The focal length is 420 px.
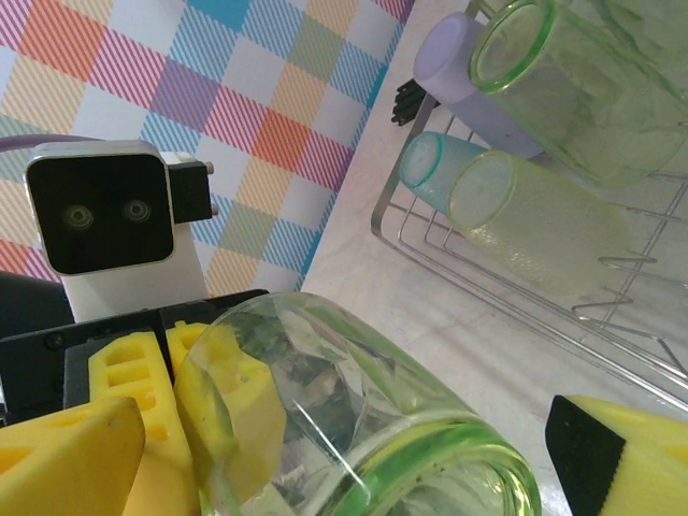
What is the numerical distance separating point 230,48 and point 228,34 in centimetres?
2.1

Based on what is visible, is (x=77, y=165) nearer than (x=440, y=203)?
Yes

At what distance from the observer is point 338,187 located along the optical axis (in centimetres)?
83.3

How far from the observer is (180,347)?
13.2 centimetres

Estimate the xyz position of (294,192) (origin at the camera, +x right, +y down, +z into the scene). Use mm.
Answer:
(-85, -125, 796)

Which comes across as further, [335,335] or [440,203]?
[440,203]

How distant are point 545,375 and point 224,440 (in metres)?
0.323

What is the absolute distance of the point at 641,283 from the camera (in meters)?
0.306

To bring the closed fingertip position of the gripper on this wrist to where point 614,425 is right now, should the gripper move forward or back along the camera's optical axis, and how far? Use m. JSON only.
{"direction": "back", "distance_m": 0.019}

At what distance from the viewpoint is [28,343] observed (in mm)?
138

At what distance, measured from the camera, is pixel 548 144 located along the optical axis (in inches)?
11.31

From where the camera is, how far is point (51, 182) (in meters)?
0.133

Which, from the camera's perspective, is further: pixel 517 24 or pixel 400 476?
pixel 517 24

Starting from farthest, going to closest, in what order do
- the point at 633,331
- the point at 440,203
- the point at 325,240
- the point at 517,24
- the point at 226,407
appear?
1. the point at 325,240
2. the point at 440,203
3. the point at 633,331
4. the point at 517,24
5. the point at 226,407

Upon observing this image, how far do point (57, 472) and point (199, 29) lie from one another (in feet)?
2.432

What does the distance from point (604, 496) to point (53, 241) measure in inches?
6.47

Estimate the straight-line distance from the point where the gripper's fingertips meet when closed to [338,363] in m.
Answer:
0.013

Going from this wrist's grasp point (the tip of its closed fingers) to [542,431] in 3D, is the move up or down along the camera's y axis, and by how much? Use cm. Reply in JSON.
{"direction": "down", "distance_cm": 10.2}

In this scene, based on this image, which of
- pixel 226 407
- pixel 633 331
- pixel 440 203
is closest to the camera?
pixel 226 407

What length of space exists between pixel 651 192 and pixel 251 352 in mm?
339

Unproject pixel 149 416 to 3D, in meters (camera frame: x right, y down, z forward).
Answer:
(-0.047, 0.039, 0.104)

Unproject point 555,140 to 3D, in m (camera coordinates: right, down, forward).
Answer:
(0.145, -0.080, 0.280)

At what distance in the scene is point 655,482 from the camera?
0.207 feet

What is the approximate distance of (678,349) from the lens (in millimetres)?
276

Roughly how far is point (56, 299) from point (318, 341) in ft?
0.559

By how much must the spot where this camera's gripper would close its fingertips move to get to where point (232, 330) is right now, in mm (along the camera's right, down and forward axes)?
(-32, -14, 30)

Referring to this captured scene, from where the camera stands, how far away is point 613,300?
0.318 metres
